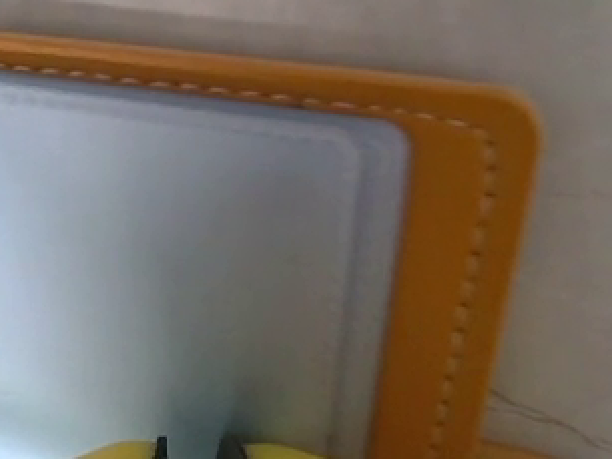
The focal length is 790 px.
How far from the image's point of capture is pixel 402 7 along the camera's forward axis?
76 mm

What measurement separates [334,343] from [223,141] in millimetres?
25

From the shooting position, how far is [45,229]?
0.285 ft

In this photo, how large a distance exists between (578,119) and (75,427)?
0.223 feet

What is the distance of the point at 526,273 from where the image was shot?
85mm

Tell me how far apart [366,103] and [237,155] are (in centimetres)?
1.4

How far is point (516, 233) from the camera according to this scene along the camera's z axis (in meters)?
0.081

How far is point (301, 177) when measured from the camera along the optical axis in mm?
80

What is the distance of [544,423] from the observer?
92 mm

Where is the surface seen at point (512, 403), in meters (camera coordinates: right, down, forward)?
(0.022, 0.019, 0.091)

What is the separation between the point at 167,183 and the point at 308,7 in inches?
0.91

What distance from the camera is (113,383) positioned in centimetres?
9.4

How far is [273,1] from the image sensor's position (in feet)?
0.253

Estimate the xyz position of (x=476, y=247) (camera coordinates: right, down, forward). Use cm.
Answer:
(1.7, 0.2, 8.2)

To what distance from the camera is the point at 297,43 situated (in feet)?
0.258

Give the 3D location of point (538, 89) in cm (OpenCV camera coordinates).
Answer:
(2.1, -1.3, 7.7)
